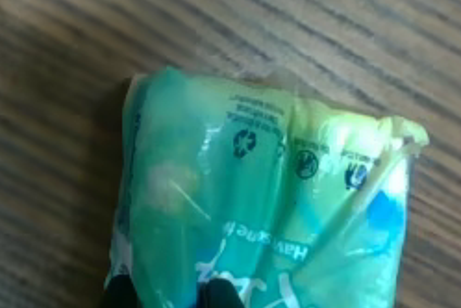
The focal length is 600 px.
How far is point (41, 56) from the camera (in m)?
0.113
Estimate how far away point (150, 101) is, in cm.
9.5
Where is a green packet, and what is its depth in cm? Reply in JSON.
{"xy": [267, 173], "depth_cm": 9.6}
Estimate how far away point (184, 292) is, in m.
0.087
